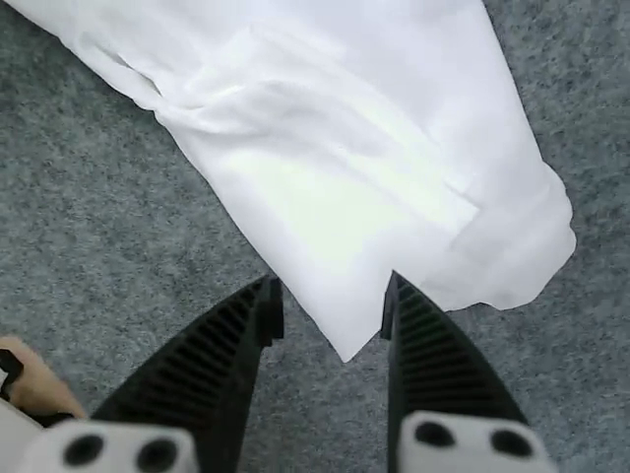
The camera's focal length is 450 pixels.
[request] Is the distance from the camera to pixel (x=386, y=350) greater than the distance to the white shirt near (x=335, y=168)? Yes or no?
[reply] Yes
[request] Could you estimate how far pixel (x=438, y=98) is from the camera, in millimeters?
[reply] Approx. 189mm
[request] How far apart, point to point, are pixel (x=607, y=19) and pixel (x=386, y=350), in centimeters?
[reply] Approx. 18.1cm
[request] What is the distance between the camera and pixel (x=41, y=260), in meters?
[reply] Approx. 0.222m
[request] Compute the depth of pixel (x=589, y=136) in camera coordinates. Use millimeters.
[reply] Approx. 196mm
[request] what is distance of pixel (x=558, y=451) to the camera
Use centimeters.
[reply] Approx. 27.8cm
